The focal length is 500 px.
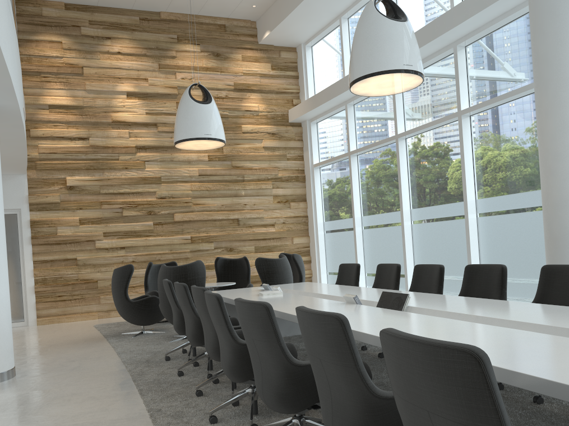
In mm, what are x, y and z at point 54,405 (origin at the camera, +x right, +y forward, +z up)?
(-2043, 4299, -1702)

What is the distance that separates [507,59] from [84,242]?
854 cm

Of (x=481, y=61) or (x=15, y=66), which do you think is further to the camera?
(x=481, y=61)

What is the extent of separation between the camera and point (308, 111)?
11.5 metres

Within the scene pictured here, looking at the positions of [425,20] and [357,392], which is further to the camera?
[425,20]

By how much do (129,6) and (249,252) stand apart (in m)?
6.01

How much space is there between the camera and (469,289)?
4742 mm

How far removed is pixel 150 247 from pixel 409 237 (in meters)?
5.54

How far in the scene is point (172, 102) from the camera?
37.3 feet

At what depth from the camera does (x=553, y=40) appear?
219 inches

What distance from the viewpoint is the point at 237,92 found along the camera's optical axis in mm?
11933

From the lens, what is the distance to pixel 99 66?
35.7 feet

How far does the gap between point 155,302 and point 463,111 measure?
18.4 ft

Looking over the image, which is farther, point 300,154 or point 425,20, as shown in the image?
point 300,154

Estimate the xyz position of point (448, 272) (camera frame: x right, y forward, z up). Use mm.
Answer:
(2784, 8406, -1021)

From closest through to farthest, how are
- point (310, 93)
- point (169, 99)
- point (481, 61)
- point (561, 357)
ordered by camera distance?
point (561, 357) → point (481, 61) → point (169, 99) → point (310, 93)

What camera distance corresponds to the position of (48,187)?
10.3m

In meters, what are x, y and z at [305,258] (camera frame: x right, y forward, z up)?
(0.52, 12.12, -1.11)

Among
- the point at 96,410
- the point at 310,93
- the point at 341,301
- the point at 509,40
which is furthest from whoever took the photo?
the point at 310,93

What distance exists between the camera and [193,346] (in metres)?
5.83

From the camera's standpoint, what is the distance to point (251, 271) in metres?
11.6

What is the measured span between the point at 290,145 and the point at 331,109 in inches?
57.5

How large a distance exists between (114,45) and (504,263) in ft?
29.5
